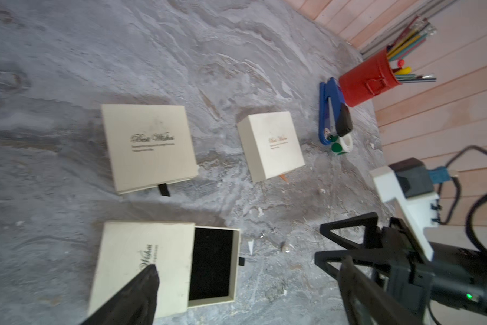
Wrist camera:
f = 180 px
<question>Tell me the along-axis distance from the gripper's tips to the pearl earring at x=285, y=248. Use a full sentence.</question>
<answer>Along the tool axis, the pearl earring at x=285, y=248 sits beyond the tool tip by 0.143m.</answer>
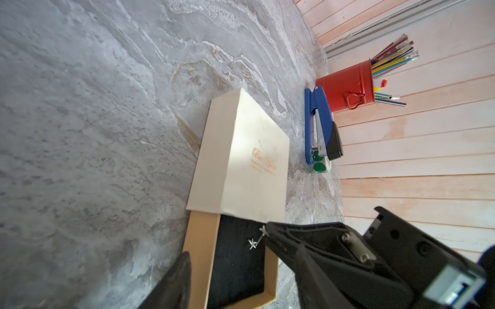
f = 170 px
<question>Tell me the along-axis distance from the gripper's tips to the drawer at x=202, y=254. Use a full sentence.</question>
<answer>Along the tool axis, the drawer at x=202, y=254 sits beyond the tool tip by 0.009m.</answer>
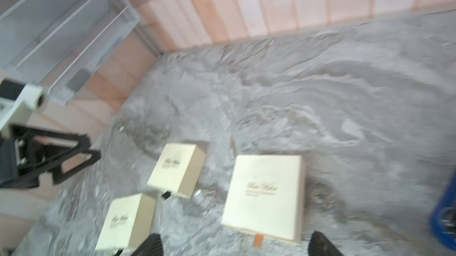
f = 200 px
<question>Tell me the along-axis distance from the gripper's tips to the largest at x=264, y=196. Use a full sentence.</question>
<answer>Along the tool axis, the largest at x=264, y=196 sits beyond the tool tip by 0.123m.</answer>
